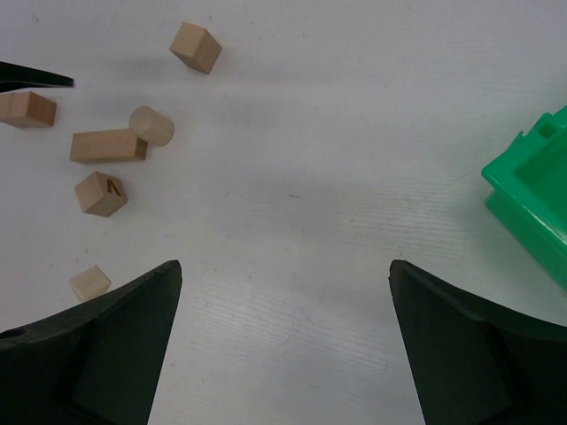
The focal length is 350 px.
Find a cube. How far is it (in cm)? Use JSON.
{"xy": [101, 195], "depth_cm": 32.8}
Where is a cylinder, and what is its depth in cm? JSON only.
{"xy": [151, 126], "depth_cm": 32.2}
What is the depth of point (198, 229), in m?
0.317
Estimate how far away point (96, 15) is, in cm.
41.3
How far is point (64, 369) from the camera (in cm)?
7.1
